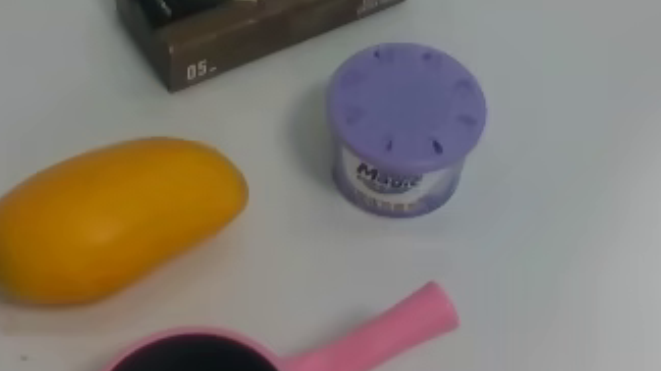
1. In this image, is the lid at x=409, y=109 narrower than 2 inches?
No.
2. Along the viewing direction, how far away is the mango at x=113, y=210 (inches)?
20.7 inches.
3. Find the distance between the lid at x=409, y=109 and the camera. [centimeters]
57.5 centimeters.
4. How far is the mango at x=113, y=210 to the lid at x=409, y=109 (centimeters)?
14.5 centimeters.
